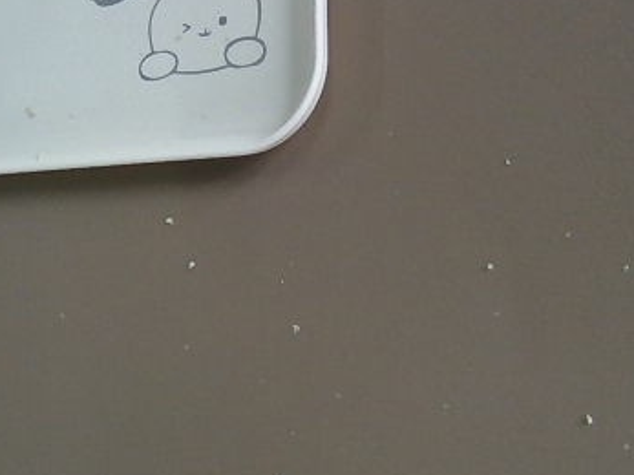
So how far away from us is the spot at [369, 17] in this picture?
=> The camera is separated from the spot at [369, 17] by 30.1cm.
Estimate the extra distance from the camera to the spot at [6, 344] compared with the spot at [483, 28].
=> Behind the spot at [483, 28], at a greater camera distance, sits the spot at [6, 344], by 8.9cm.
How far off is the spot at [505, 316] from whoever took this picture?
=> The depth at the spot at [505, 316] is 27.8cm.
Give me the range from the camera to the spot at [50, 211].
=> The depth of the spot at [50, 211] is 36.5cm.
